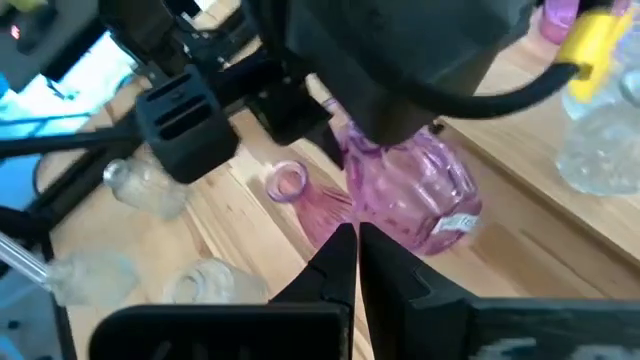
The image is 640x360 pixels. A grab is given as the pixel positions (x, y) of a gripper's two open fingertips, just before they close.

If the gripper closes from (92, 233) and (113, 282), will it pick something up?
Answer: No

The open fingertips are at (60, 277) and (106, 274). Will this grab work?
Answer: Yes

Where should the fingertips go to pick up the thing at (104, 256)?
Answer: [[75, 250], [79, 316]]

